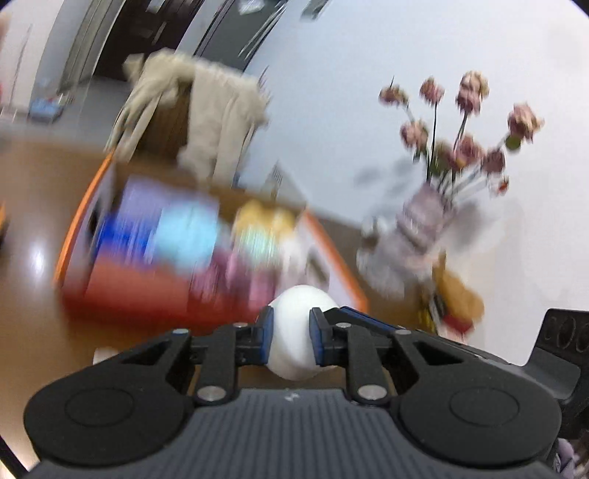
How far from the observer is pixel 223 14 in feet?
6.163

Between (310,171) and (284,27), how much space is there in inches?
67.27

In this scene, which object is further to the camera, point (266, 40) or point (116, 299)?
point (266, 40)

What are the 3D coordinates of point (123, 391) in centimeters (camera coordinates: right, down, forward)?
(-4.2, 3.6, 5.1)

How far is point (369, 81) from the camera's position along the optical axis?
3.416 ft

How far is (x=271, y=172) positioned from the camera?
1.526 meters

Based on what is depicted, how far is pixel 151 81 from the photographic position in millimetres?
711

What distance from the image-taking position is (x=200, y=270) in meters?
0.249

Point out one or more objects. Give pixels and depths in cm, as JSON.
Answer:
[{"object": "blurred red box", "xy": [147, 295], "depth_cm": 18.2}]

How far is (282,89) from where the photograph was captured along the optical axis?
165.7cm

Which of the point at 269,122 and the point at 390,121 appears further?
the point at 269,122

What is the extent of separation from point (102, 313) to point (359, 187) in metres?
0.971

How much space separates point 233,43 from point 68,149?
8.464ft

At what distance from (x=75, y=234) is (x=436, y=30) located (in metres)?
1.311

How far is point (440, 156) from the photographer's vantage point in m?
0.606

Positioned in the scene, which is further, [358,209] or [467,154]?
[358,209]

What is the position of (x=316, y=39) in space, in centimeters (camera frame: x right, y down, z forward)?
(15.4, -135.7, 143.8)

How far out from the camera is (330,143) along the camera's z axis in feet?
3.890
